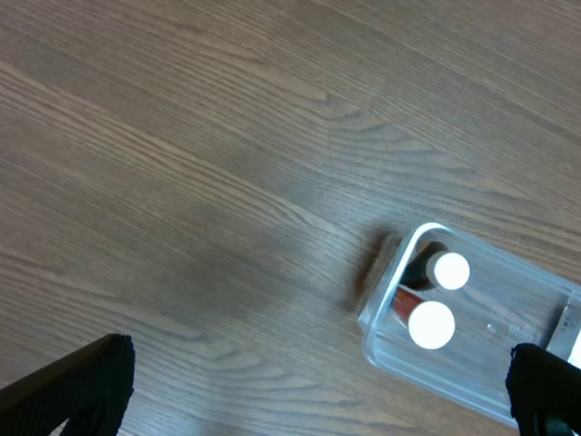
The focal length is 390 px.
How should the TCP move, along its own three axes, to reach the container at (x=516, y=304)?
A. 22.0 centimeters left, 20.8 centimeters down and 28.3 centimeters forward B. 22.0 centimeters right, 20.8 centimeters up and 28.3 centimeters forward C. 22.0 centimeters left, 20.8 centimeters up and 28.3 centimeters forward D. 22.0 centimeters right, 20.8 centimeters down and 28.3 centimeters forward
D
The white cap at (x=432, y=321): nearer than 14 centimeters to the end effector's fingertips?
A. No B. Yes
A
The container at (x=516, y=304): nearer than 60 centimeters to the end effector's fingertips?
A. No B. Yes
B
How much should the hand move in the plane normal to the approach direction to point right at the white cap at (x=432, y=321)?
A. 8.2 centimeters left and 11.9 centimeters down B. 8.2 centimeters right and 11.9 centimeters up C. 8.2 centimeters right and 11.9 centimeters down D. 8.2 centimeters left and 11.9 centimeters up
C
